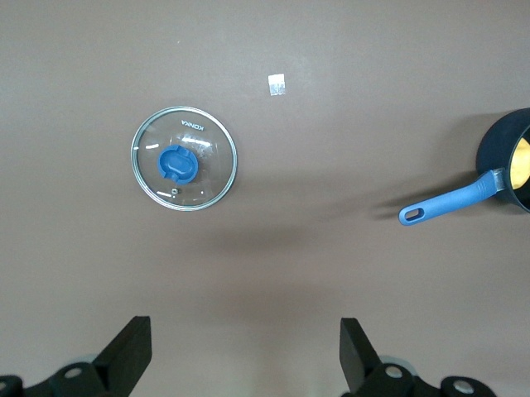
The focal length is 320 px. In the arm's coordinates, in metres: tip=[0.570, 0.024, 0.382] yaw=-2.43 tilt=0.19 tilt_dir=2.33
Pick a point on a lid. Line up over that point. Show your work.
Lid: pixel (183, 150)
Going straight down, the gripper lands at: (258, 175)
Gap right in the picture ≈ -0.110 m
Gap up in the picture ≈ 0.049 m
Picture right, in the arm's axes = (cos(yaw), sin(yaw)) = (cos(-2.43), sin(-2.43)) = (-0.757, -0.653)
Picture up, in the arm's axes = (-sin(yaw), cos(yaw)) = (0.653, -0.757)
Move = gap right × picture right + gap up × picture up = -0.110 × (-0.757, -0.653) + 0.049 × (0.653, -0.757) = (0.115, 0.035) m
Goal = tip + move = (0.570, 0.024) + (0.115, 0.035) = (0.685, 0.059) m
Length of the move = √(0.115² + 0.035²) = 0.120 m
Lined up already (within 0.02 m)? 0.120 ≥ 0.02, so no
